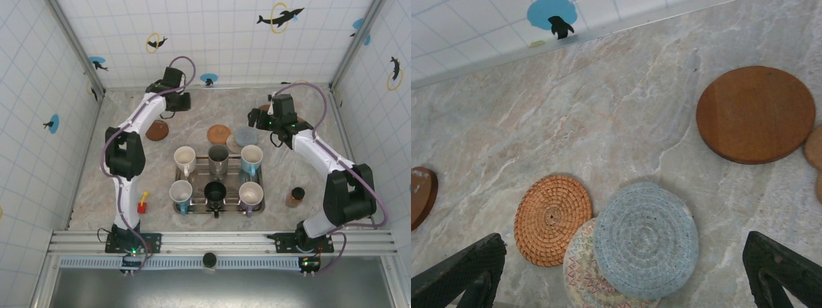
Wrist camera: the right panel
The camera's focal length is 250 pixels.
Camera frame question: should the TCP go up or down to point at the patterned coaster at (581, 275)? -> down
Teleop check — nudging the hand 10 in forward, would it still be short of the patterned coaster at (581, 275)? Reply YES or NO. -> NO
How far laterally do the gripper fingers have to travel to be aligned with the patterned coaster at (581, 275) in inches? Just the number. Positive means right. -> -1.7
